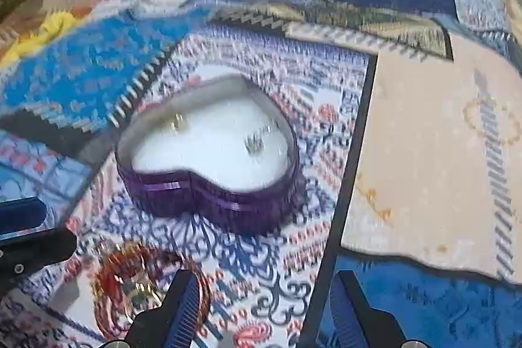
**How wide is the purple heart-shaped tin where the fingers would close on it?**
95 mm

**Tell me how far into the scene the bedcover sits, measured from the camera.**
219 mm

**Need depth of the purple heart-shaped tin from the camera.**
181 mm

